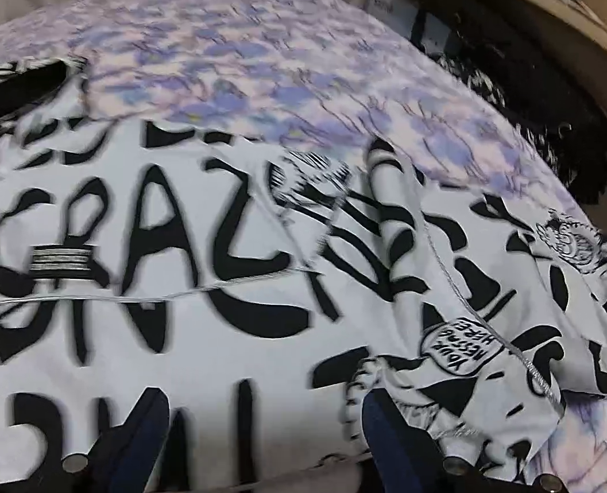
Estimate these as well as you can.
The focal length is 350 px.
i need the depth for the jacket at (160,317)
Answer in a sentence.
The camera is separated from the jacket at (160,317) by 16.9 centimetres.
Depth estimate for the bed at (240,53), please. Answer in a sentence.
The distance between the lens and the bed at (240,53) is 41.0 centimetres.
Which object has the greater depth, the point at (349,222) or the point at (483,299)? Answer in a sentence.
Of the two, the point at (349,222) and the point at (483,299), the farther is the point at (349,222).
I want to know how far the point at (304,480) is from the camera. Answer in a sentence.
The depth of the point at (304,480) is 12.5 centimetres.
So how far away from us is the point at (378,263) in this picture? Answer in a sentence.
Seen from the camera, the point at (378,263) lies at a depth of 21.1 centimetres.
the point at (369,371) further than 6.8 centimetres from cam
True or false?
True.
